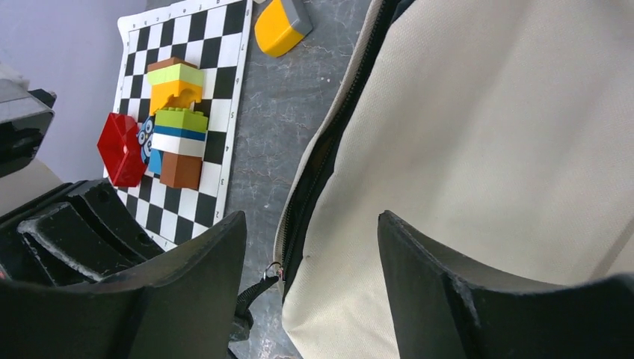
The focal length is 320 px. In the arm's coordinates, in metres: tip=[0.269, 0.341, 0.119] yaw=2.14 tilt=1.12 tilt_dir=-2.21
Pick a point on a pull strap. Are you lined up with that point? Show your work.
Pull strap: pixel (250, 292)
Spot straight below the gripper: (400, 217)
Gap right in the picture ~ -0.062 m
Gap up in the picture ~ -0.046 m
Picture right, in the arm's axes = (cos(yaw), sin(yaw)) = (cos(2.14), sin(2.14)) = (-0.539, 0.842)
Picture up, in the arm's axes = (-sin(yaw), cos(yaw)) = (-0.842, -0.539)
Move = gap right * picture right + gap up * picture up = -0.062 * (-0.539, 0.842) + (-0.046) * (-0.842, -0.539) = (0.072, -0.027) m
New position = tip + move = (0.269, 0.341) + (0.072, -0.027) = (0.341, 0.314) m
Distance to move = sqrt(0.072**2 + (-0.027)**2) = 0.077 m
Lined up (within 0.02 m)? 0.077 >= 0.02, so no
